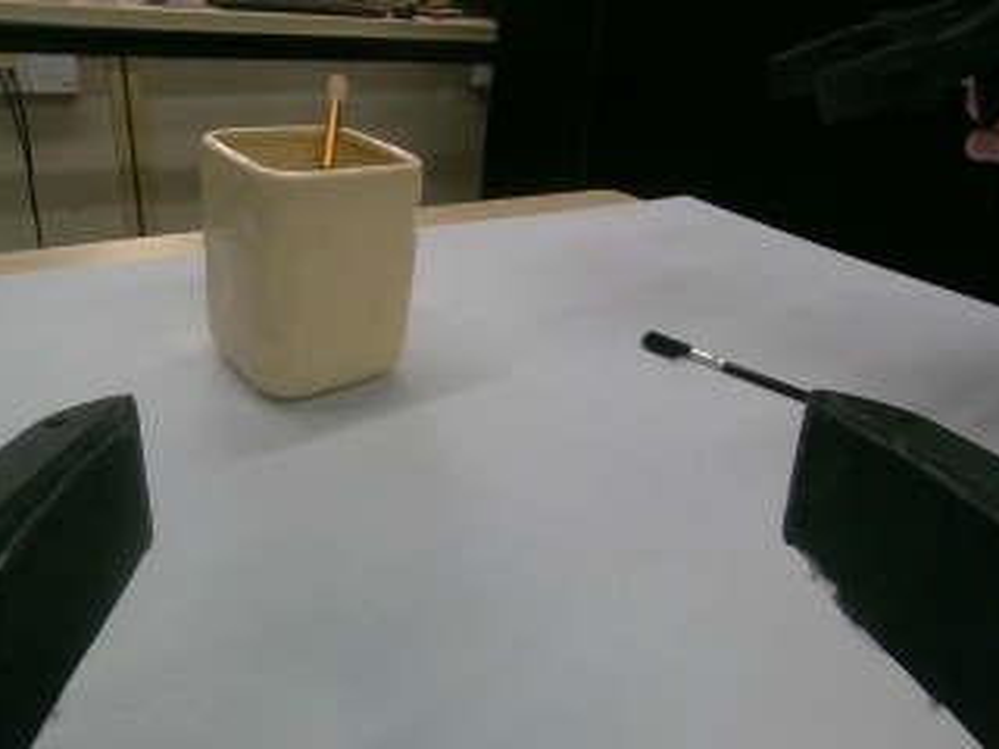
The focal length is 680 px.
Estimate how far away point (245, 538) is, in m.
0.246
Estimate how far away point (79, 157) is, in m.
1.371
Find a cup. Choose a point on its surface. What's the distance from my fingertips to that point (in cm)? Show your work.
Where the fingertips would meet: at (458, 419), depth ≈ 11.4 cm
Cup: at (310, 226), depth ≈ 27.5 cm
Forward = object depth − fingertip depth = 27.5 − 11.4 = 16.1 cm
Right of the fingertips ≈ -4.6 cm
Down from the fingertips ≈ -6.8 cm
Total distance = √(forward² + right² + down²) = √(16.1² + (-4.6)² + (-6.8)²) = 18.1 cm
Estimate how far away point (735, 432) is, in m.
0.337
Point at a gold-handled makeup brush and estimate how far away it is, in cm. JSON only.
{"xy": [338, 85], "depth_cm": 34.0}
